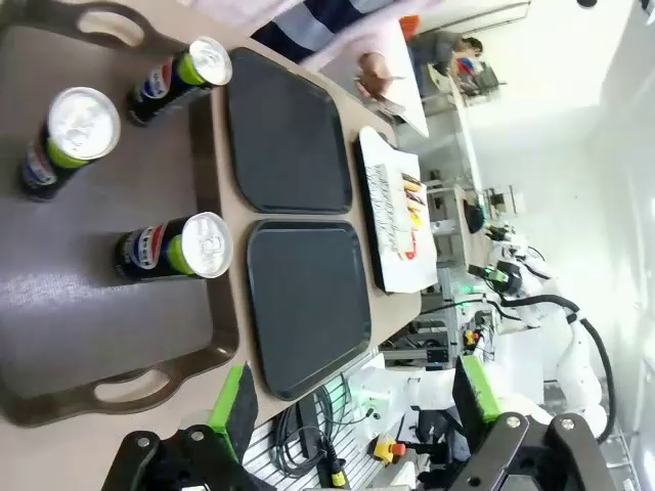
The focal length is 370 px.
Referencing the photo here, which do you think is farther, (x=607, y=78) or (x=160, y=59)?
(x=607, y=78)

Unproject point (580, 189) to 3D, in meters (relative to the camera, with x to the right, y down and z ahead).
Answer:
(2.679, -0.642, 3.250)

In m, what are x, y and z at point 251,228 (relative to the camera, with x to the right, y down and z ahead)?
(-0.105, -0.030, 0.504)

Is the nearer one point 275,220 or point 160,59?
point 160,59

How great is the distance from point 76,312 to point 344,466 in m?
0.86

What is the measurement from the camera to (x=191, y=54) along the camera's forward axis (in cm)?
27.8

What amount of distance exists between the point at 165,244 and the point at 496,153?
400.5cm

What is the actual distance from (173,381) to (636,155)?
392.7 centimetres

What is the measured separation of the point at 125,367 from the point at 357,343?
481 mm

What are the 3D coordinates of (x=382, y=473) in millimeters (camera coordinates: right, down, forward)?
(181, 735, 1065)

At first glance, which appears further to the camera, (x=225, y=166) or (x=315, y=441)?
(x=315, y=441)

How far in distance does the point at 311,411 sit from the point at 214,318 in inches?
18.98

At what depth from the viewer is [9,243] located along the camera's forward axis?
8.94 inches

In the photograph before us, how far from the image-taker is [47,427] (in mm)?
229

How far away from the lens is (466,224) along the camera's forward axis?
2243mm

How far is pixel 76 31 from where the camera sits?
27.4cm

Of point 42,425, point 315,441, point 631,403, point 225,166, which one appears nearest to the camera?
point 42,425

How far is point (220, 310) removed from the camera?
418mm

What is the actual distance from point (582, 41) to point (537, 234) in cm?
215.6

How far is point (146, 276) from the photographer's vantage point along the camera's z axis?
304mm

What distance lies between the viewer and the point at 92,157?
20.0cm

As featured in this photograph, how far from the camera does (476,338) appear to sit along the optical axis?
2473 mm

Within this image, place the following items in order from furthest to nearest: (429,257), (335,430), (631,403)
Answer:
1. (631,403)
2. (429,257)
3. (335,430)
